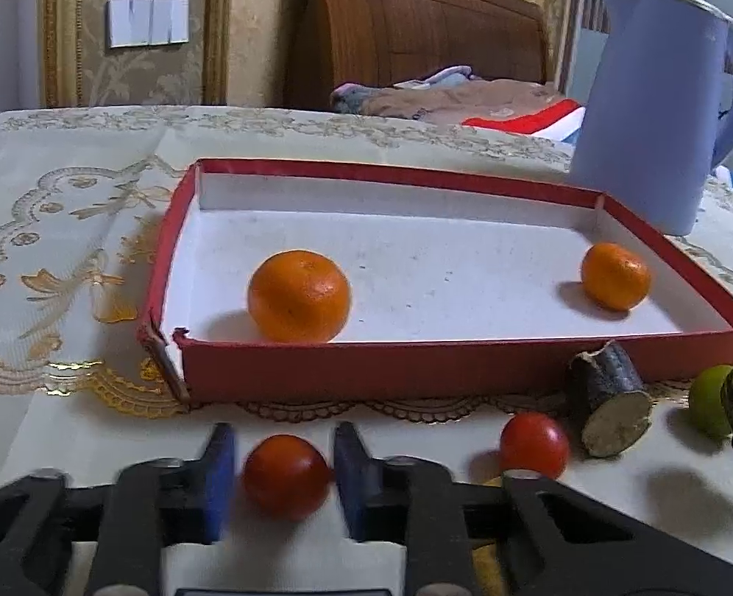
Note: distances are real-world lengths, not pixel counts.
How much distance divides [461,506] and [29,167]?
1.466 ft

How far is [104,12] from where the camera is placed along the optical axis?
0.77m

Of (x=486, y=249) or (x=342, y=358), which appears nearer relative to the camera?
(x=342, y=358)

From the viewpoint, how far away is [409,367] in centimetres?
20.2

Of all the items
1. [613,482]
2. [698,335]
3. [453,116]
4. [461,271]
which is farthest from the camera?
[453,116]

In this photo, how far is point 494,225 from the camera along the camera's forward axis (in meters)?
0.39

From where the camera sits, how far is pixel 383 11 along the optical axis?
52.51 inches

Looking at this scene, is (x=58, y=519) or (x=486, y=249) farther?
(x=486, y=249)

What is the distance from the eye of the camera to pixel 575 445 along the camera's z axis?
0.21m

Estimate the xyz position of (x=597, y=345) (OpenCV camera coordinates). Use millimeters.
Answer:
(99, 19, 218)

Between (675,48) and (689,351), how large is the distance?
332mm

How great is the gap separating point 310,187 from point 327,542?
9.83 inches

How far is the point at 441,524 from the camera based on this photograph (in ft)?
0.27

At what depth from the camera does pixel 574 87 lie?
3.43m

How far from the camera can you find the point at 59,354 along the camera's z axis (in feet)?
0.65

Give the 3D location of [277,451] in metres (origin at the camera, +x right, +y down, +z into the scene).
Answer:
(-0.024, 0.043, 0.148)

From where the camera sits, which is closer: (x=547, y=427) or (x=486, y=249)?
(x=547, y=427)

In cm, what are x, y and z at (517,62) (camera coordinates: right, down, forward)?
(68.5, -101.1, 218.5)

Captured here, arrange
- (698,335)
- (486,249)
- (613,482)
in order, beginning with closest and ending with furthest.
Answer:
(613,482) → (698,335) → (486,249)

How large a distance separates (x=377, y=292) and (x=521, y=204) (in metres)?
0.17

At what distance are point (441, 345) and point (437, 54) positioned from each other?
1622 mm

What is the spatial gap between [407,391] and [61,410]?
0.13 meters

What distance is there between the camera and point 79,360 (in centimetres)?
19.9
